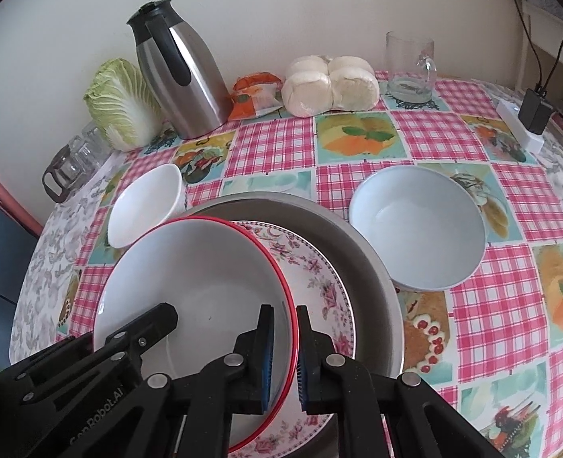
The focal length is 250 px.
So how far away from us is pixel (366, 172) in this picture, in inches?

10.6 inches

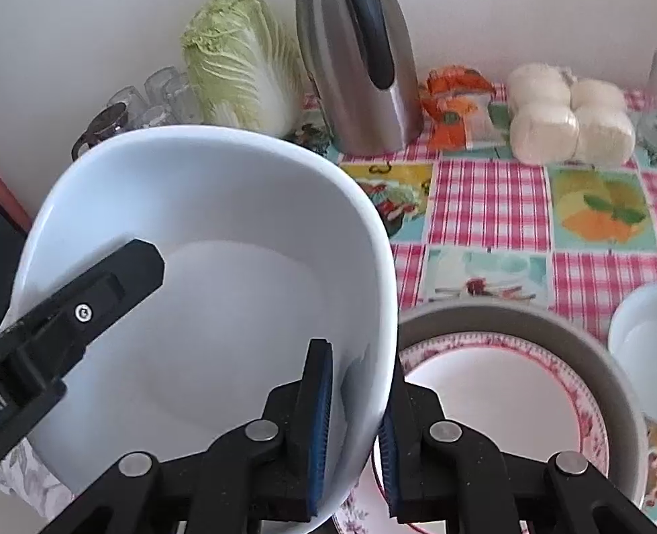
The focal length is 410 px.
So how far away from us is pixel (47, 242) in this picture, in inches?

4.0 inches

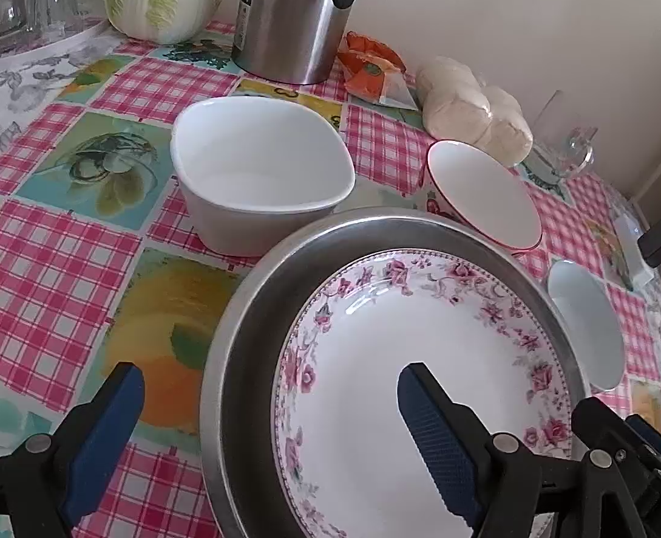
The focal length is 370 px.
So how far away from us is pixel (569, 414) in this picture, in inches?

7.0 inches

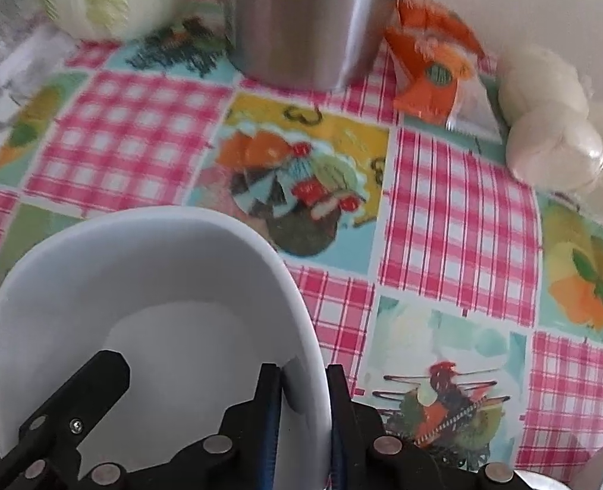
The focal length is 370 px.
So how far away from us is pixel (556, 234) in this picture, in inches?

9.4 inches

